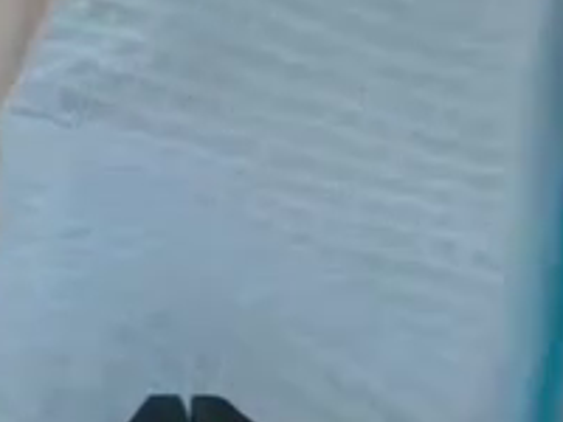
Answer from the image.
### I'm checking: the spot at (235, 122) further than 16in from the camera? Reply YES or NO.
NO.

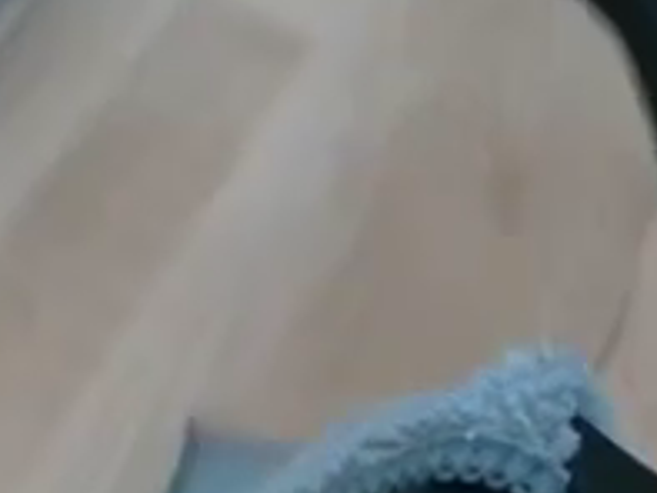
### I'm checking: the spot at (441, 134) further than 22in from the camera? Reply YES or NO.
NO.

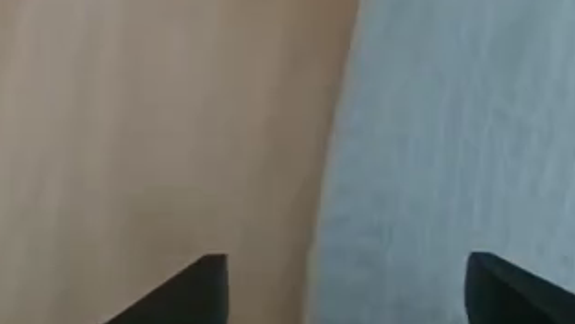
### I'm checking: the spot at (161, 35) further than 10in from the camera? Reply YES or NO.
NO.

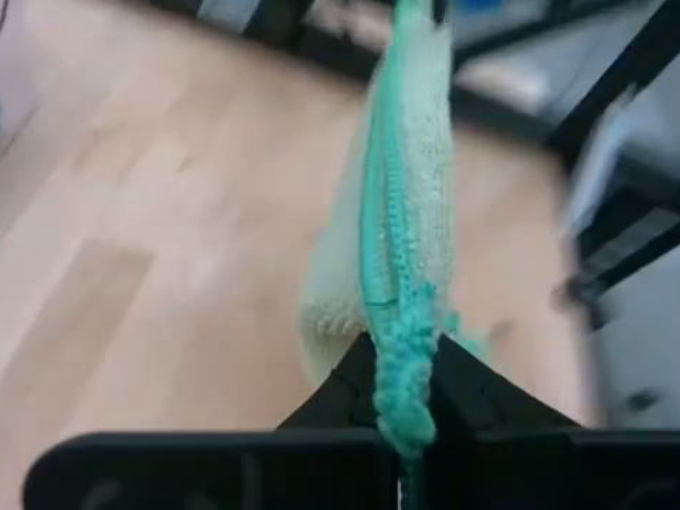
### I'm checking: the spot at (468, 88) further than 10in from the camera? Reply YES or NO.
YES.

